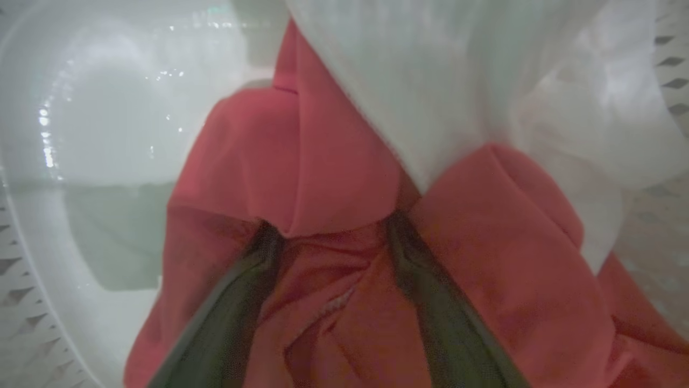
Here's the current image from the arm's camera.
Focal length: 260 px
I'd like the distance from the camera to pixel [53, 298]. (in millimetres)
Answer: approximately 104 millimetres
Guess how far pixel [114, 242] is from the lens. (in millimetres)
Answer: approximately 104 millimetres
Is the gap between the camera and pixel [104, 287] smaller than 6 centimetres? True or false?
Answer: false
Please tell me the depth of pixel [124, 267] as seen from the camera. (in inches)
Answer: approximately 4.2 inches
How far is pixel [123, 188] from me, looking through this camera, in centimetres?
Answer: approximately 9.7 centimetres
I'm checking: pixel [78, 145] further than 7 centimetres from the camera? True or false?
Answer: true
